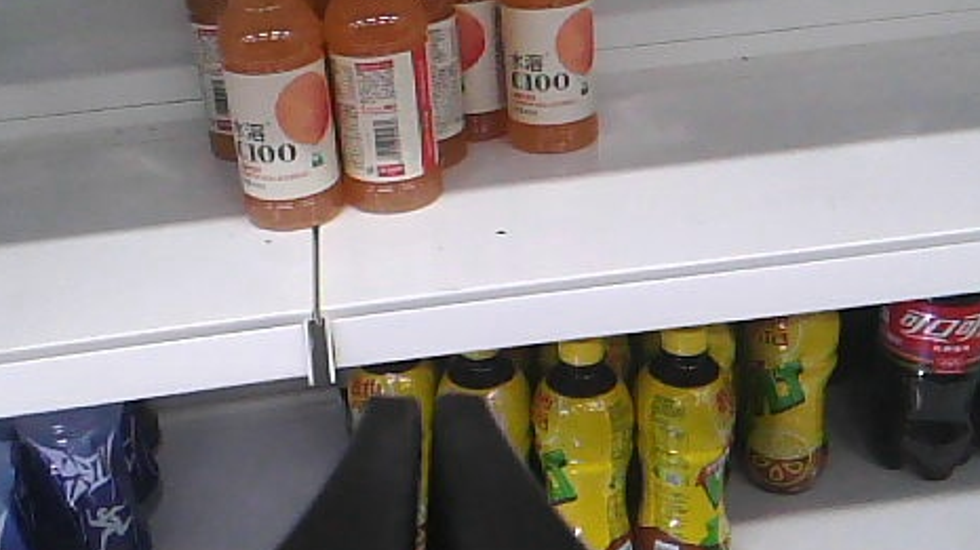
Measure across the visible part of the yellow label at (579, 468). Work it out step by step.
Real size: about 5.7 cm
Edges: (542, 468), (626, 468)
Apparent size = 626 - 542 = 84 px
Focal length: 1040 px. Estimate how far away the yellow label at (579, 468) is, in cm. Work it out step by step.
Distance = focal length * real size / apparent size = 1040 * 5.7 / 84 = 70.6 cm
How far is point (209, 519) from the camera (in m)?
0.863
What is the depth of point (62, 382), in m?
0.555
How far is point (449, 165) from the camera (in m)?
0.727
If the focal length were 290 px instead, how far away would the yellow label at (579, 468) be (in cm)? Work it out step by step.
Distance = focal length * real size / apparent size = 290 * 5.7 / 84 = 19.7 cm
